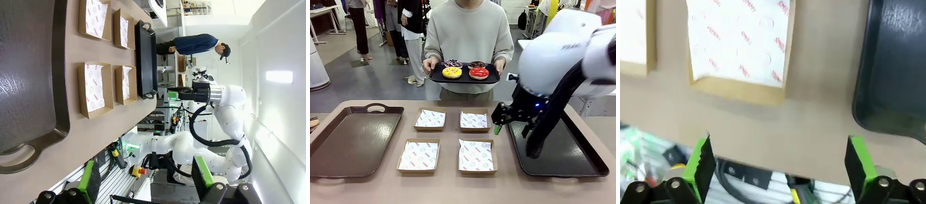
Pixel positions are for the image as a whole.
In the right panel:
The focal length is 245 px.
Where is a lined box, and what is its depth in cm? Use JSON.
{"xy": [741, 36], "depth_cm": 30.1}
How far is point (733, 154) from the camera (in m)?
0.355
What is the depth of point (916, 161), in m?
0.280
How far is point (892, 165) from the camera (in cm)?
29.0
